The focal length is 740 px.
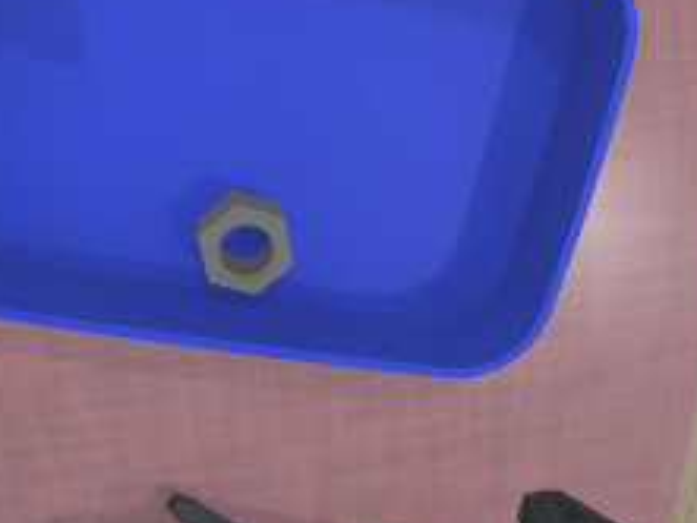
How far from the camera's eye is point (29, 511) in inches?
10.24

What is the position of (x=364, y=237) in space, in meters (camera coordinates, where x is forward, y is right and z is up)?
(0.234, 0.005, 0.007)

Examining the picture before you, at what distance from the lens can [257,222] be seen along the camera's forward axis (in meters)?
0.211

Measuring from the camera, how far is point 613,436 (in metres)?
0.293

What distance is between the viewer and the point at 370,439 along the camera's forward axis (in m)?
0.270

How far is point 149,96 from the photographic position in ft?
0.669

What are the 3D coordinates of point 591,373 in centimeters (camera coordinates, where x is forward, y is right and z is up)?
(27.6, 9.5, -4.3)

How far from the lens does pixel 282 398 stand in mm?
256

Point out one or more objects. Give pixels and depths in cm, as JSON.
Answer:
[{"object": "tray", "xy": [260, 80], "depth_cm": 20.8}, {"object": "nut", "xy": [253, 266], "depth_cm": 22.3}]

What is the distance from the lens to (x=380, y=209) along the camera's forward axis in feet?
0.757

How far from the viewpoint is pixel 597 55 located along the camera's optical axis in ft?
0.670
